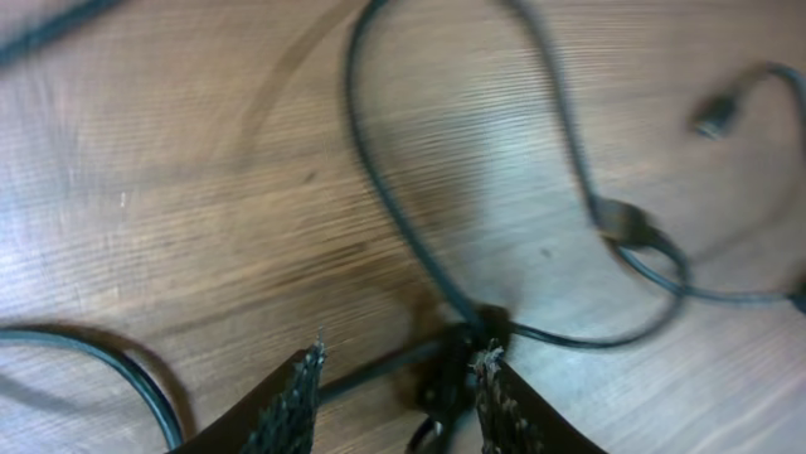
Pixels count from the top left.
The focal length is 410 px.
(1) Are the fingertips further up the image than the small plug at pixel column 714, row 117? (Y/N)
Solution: N.
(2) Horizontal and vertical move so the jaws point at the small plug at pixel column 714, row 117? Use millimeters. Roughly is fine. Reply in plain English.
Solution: 226 millimeters to the right and 15 millimeters up in the gripper frame.
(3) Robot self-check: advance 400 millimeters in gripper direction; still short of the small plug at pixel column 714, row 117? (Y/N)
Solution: N
